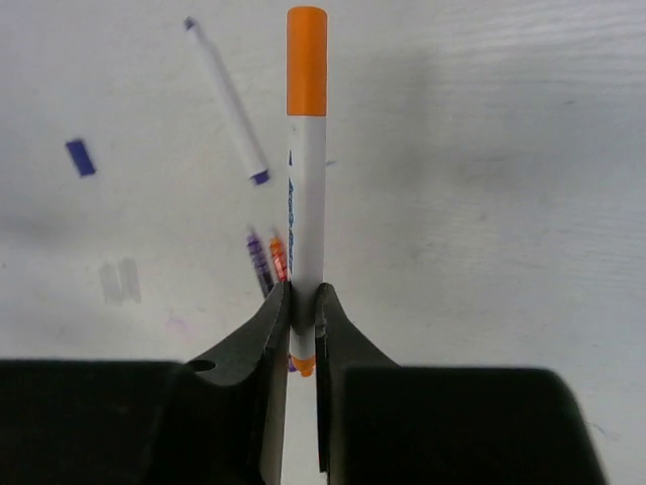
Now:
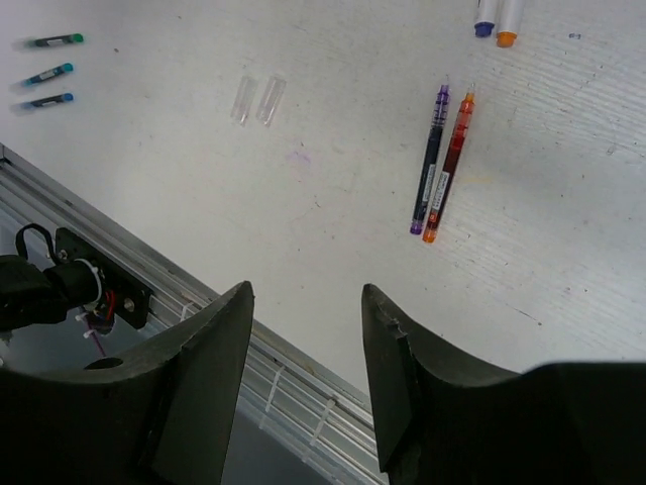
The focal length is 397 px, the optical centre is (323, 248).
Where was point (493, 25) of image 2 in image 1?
[264, 172]
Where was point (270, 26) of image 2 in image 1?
[100, 218]
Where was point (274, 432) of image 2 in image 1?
out of view
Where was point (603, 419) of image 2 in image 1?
on the gripper
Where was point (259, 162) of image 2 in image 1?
[148, 333]
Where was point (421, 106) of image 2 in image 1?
[244, 255]
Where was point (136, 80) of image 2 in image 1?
[29, 286]
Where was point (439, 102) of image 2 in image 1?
[253, 252]
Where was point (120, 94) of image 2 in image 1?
[23, 300]
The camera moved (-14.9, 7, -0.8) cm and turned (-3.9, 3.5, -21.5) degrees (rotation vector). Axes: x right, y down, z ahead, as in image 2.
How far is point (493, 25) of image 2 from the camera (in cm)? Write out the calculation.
Match in image 1: (264, 172)
Lens distortion: small
Without the rotation = (264, 172) rotated by (3.9, -3.5, 21.5) degrees = (276, 122)
Parallax in x = 276 − 493 = -217 px
Pixels from centre = 276 − 323 = -47 px
Depth = (focal length × move right − pixels from centre × move ahead) ÷ parallax = (397 × (-14.9) − (-47) × (-0.8)) ÷ (-217) = (-5915.3 − 37.6) ÷ (-217) = -5952.9 ÷ (-217) = 27.4 cm
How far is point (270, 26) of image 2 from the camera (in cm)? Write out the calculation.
Match in image 1: (100, 218)
Lens distortion: small
Without the rotation = (100, 218) rotated by (3.9, -3.5, 21.5) degrees = (97, 101)
Parallax in x = 97 − 270 = -173 px
Pixels from centre = 97 − 323 = -226 px
Depth = (focal length × move right − pixels from centre × move ahead) ÷ parallax = (397 × (-14.9) − (-226) × (-0.8)) ÷ (-173) = (-5915.3 − 180.8) ÷ (-173) = -6096.1 ÷ (-173) = 35.2 cm
